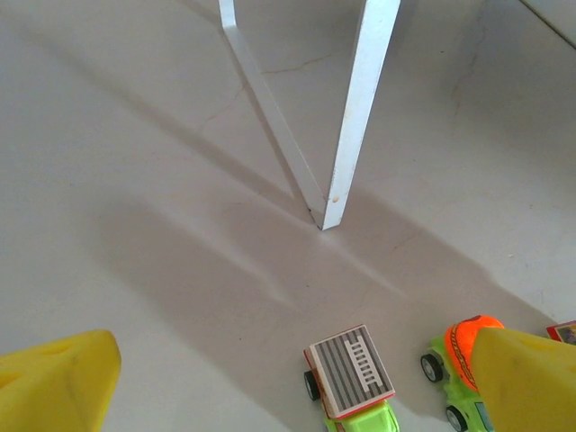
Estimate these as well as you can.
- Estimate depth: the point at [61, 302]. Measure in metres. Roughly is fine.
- Approximately 0.18 m.
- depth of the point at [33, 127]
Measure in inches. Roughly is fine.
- That's 9 in.
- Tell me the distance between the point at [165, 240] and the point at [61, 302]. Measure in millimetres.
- Roughly 61 mm in a straight line.
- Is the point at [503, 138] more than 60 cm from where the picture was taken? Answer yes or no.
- No.
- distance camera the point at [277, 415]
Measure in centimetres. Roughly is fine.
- Close to 16 cm.
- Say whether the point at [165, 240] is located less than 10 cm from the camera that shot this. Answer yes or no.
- No.
